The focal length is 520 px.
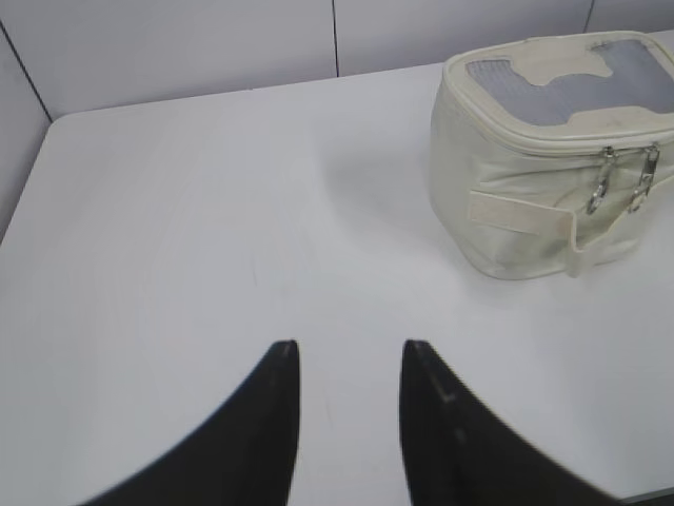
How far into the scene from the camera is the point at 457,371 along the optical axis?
373 mm

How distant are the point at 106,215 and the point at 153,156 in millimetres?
96

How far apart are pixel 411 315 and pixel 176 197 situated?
0.884 feet

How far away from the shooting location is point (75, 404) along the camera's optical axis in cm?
37.3

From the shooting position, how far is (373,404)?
359mm

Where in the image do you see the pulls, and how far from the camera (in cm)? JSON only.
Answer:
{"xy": [647, 166], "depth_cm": 32.2}

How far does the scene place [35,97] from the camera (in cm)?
63.2

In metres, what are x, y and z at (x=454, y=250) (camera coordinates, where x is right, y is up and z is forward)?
(0.103, -0.013, 0.456)

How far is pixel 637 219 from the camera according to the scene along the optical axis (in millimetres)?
370

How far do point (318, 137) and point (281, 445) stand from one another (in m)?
0.517

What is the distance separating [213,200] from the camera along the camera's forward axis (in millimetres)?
519

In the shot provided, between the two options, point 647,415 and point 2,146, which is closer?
point 647,415

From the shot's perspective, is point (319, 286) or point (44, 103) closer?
point (319, 286)

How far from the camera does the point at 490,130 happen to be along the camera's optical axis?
1.046 feet

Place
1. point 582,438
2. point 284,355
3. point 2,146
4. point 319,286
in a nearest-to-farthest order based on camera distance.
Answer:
1. point 284,355
2. point 582,438
3. point 319,286
4. point 2,146

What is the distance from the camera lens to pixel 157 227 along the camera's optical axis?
497mm

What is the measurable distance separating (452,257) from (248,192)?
0.705 feet

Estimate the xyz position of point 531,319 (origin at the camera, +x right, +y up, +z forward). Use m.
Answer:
(0.149, -0.065, 0.400)
